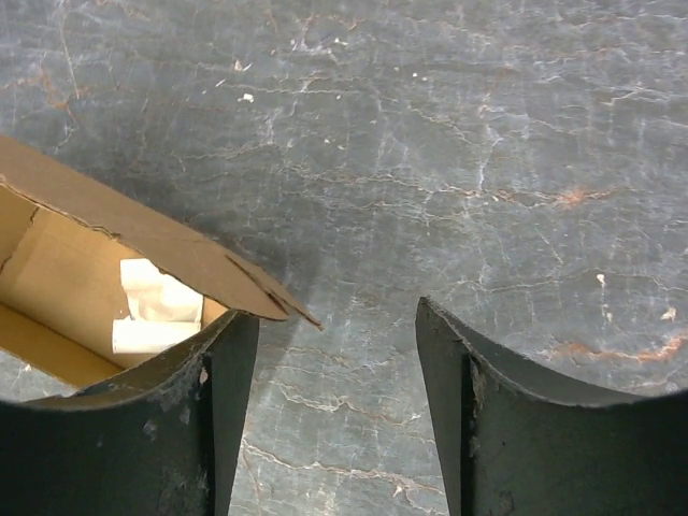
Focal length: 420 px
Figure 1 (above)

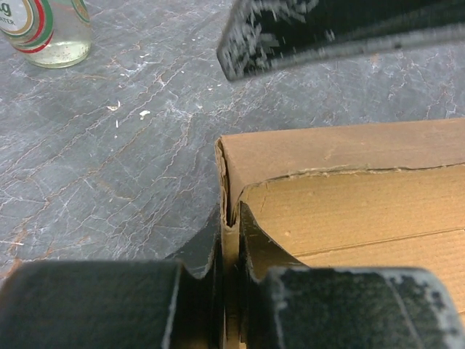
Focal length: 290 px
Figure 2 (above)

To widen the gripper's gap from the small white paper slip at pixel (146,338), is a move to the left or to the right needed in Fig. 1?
right
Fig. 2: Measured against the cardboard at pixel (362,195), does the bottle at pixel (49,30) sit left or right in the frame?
left
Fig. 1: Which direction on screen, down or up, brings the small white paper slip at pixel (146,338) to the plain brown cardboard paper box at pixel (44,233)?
up
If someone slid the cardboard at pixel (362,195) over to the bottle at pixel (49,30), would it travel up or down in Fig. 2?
up
